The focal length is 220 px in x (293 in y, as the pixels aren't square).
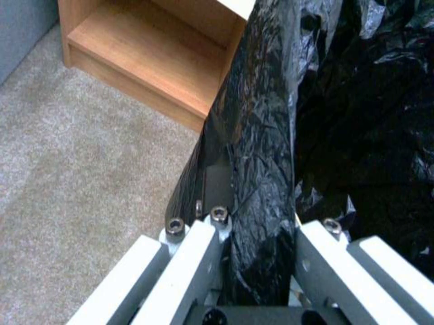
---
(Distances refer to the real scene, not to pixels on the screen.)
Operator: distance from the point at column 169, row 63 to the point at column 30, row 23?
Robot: About 30.9 centimetres
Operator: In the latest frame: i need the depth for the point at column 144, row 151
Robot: About 53.2 centimetres
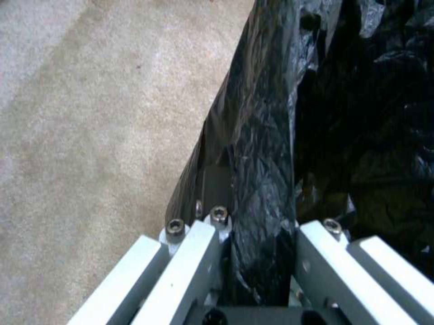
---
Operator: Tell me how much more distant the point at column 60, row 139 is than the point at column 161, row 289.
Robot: About 36.0 centimetres
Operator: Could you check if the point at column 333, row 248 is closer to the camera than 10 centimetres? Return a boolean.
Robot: True
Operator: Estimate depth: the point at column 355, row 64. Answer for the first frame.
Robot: About 17.7 centimetres
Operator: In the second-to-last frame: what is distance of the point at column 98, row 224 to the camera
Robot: About 41.9 centimetres
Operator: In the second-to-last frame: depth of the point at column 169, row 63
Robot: About 61.1 centimetres
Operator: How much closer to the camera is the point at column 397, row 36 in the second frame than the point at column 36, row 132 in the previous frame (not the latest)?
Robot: 26.8 centimetres
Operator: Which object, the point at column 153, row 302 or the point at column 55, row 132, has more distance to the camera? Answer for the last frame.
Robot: The point at column 55, row 132
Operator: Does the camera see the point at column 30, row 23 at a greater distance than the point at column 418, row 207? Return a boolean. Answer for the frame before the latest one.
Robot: True
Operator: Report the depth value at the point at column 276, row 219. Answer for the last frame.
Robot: About 8.6 centimetres
